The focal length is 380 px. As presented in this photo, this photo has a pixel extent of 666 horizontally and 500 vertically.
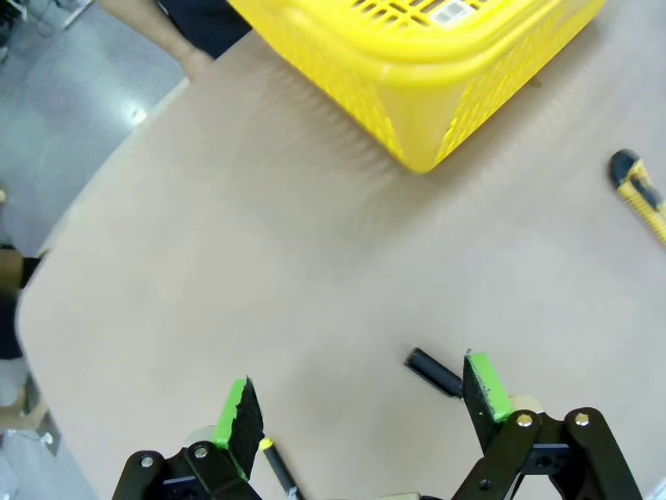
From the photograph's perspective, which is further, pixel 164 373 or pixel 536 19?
pixel 164 373

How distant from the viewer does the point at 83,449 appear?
12.16 inches

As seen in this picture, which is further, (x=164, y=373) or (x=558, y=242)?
(x=164, y=373)

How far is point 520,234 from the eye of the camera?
0.821 feet

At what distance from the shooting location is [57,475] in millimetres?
1331

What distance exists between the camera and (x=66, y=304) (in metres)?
0.336

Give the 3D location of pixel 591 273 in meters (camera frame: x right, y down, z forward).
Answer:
(0.193, 0.014, 0.234)

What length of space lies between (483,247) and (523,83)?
0.136m

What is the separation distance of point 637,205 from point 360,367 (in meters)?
0.253

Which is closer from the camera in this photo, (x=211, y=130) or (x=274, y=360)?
(x=274, y=360)

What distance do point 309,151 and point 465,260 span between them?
0.482 ft

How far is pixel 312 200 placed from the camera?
0.287 metres

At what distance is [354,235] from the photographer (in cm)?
27.7

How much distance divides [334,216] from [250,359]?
0.423 ft

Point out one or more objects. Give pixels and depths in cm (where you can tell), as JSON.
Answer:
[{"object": "knife", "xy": [640, 194], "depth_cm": 22.2}, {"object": "basket", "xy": [437, 63]}]

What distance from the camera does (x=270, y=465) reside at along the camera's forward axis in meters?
0.267

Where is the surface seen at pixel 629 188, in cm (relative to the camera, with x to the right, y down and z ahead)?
(23.3, -5.2, 22.7)

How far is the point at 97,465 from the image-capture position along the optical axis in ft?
0.993
